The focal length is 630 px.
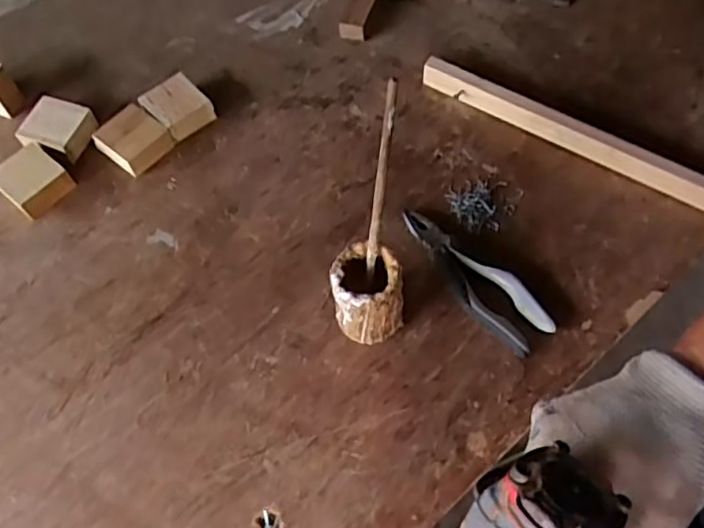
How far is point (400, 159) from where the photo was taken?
71.7cm

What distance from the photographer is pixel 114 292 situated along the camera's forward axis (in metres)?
0.655

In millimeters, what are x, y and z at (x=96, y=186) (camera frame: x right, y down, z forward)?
(-281, -86, 708)

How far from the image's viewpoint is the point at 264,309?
2.112 feet

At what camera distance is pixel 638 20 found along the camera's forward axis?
77.6 centimetres

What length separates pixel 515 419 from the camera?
1.888ft

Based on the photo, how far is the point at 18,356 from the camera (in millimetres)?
623

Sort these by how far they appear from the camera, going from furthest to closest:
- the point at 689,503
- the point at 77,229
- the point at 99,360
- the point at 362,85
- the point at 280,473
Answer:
1. the point at 362,85
2. the point at 77,229
3. the point at 99,360
4. the point at 280,473
5. the point at 689,503

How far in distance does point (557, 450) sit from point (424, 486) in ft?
0.891

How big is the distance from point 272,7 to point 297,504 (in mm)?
604

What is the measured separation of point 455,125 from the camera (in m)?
0.737

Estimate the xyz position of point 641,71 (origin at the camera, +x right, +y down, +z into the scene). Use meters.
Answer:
(0.350, -0.232, 0.740)

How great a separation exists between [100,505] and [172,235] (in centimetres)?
27.2

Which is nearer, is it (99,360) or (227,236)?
(99,360)

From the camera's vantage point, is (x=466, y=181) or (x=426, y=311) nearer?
(x=426, y=311)

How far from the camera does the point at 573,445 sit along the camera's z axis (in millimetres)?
327

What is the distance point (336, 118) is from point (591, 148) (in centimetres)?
29.5

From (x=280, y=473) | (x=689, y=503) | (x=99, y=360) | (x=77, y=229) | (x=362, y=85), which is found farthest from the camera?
(x=362, y=85)

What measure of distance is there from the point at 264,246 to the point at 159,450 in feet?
0.753

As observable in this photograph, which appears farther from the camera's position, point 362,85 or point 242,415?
point 362,85

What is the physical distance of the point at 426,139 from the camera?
73.8cm

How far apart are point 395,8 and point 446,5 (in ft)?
0.234

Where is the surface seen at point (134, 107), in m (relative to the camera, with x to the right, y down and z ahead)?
(-0.246, -0.178, 0.727)
